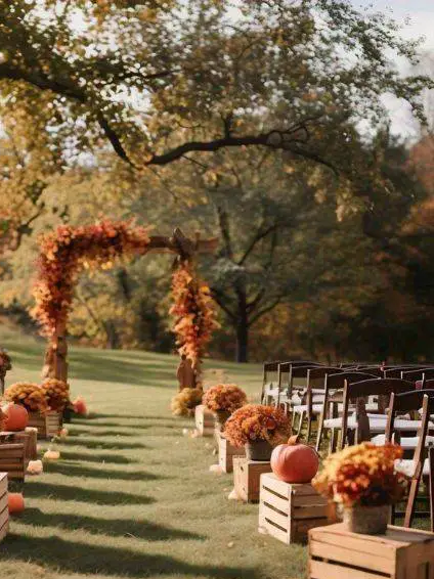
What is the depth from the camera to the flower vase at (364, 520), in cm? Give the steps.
Opposite edges: (343, 520), (390, 518)
Actual span parallel to the image plane ≈ 22.0 cm
Span in pixels = √((390 - 343)² + (520 - 518)²) = 47 px
Focal length ≈ 1020 px
Distance = focal length × actual span / span in pixels = 1020 × 22.0 / 47 = 477.4 cm
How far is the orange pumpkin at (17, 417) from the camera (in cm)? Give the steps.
Opposite edges: (14, 403), (14, 431)
Actual span parallel to the image plane ≈ 28.9 cm
Span in pixels = 431 - 403 = 28 px
Distance = focal length × actual span / span in pixels = 1020 × 28.9 / 28 = 1052.8 cm
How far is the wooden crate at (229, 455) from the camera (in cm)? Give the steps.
Opposite edges: (224, 436), (224, 472)
Actual span parallel to the image plane ≈ 33.9 cm
Span in pixels = 472 - 436 = 36 px
Distance = focal length × actual span / span in pixels = 1020 × 33.9 / 36 = 960.5 cm
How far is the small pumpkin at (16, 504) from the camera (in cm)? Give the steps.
Opposite edges: (16, 492), (16, 514)
Actual span parallel to the image plane ≈ 16.2 cm
Span in pixels = 514 - 492 = 22 px
Distance = focal length × actual span / span in pixels = 1020 × 16.2 / 22 = 751.1 cm
